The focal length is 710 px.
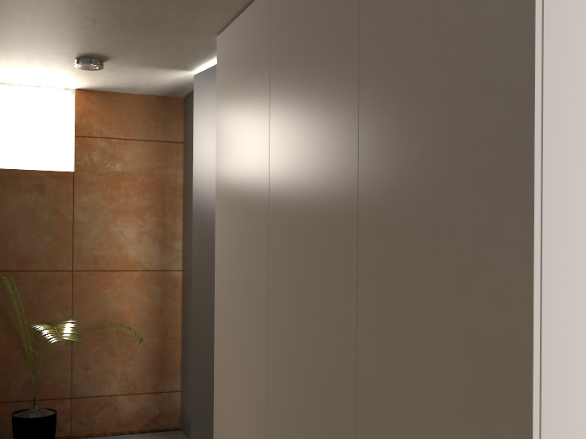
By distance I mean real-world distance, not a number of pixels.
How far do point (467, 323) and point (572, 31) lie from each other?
713 millimetres

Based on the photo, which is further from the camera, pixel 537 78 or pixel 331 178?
pixel 331 178

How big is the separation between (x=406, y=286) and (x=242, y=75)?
1731 mm

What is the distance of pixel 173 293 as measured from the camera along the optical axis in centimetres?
527

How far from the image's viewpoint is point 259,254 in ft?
10.2

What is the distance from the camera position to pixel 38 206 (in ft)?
16.1

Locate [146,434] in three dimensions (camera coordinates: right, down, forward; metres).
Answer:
(-1.08, 1.59, 5.11)

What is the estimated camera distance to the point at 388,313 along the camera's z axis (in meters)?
2.10

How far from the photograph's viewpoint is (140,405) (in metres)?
5.14

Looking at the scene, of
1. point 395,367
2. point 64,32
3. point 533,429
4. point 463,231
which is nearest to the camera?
point 533,429

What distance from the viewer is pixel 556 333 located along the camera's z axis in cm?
157

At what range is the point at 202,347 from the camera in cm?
435

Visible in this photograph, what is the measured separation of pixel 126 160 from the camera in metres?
5.18

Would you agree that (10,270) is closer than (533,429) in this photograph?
No

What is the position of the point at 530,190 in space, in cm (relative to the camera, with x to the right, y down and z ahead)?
(52, -6, 156)

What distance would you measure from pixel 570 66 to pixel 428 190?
48cm

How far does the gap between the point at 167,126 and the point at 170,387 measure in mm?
1973

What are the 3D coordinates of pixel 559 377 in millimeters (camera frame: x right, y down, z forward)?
(584, 348, 1565)

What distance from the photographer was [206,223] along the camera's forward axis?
14.3ft

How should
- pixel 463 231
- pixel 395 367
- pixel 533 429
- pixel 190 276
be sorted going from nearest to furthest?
pixel 533 429 → pixel 463 231 → pixel 395 367 → pixel 190 276

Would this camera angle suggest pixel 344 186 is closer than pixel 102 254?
Yes

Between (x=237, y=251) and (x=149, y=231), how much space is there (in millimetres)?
1985

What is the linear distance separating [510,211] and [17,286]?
4056mm
